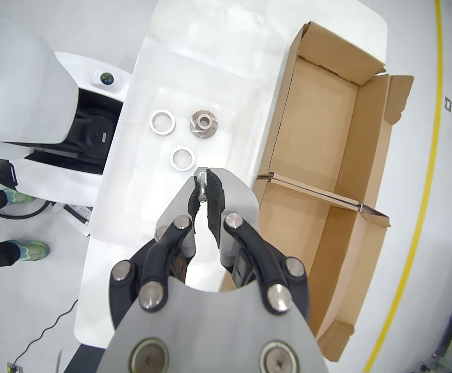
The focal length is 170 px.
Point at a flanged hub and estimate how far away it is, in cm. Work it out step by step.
Position in the image: (203, 124)
Opposite edges: (191, 117), (215, 131)
Span in the image = sqrt((215 - 191)^2 + (131 - 117)^2) = 28 px
Actual span: about 5.5 cm
Distance = focal length * actual span / span in the image = 170 * 5.5 / 28 = 33.4 cm
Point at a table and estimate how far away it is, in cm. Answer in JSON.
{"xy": [219, 46], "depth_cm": 35.3}
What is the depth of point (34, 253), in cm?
85.4
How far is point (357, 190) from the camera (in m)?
0.356
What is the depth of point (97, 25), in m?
0.913
